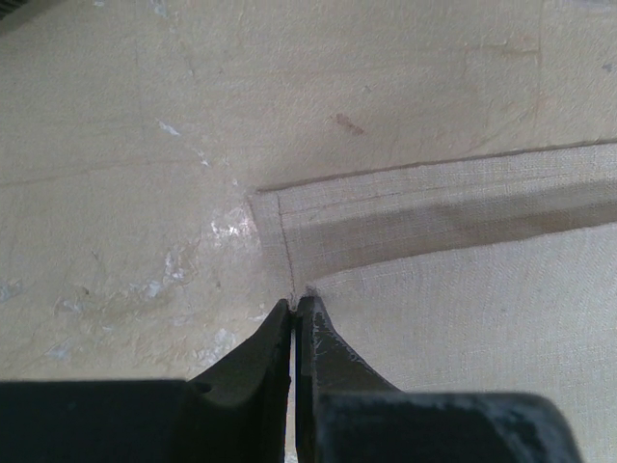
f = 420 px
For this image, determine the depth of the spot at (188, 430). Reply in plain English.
The spot at (188, 430) appears at a camera distance of 3.8 centimeters.
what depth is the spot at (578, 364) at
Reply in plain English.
From where the picture was taken, the spot at (578, 364) is about 18.3 centimeters away.
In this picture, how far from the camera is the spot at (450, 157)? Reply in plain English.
From where the picture was taken, the spot at (450, 157) is about 16.8 centimeters away.
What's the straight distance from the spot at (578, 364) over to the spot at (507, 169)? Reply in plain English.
The segment joining the spot at (578, 364) and the spot at (507, 169) has a length of 9.7 centimeters.
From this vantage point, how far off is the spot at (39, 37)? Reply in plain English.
Looking through the camera, the spot at (39, 37) is about 16.5 centimeters away.
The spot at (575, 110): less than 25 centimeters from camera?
yes
